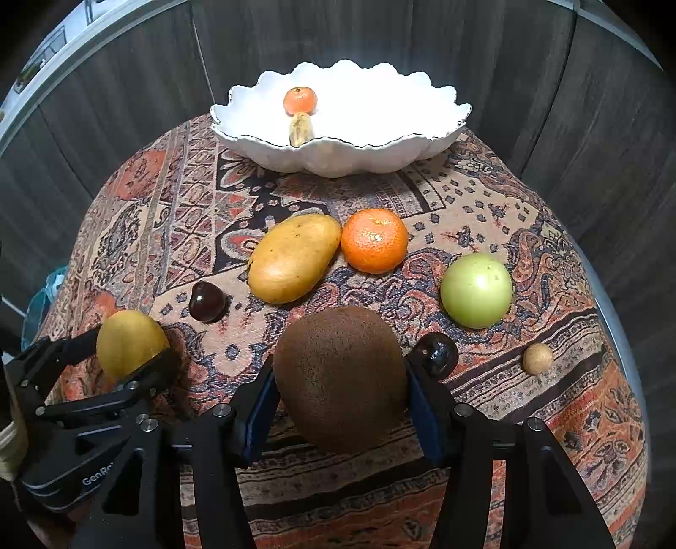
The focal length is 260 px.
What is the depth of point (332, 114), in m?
0.296
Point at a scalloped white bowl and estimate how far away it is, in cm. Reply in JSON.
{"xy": [379, 119], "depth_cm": 28.4}
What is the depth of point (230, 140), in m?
0.186
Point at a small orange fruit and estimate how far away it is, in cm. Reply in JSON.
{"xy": [374, 241], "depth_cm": 15.8}
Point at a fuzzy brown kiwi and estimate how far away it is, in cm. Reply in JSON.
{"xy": [336, 361], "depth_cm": 8.6}
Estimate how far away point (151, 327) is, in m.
0.130
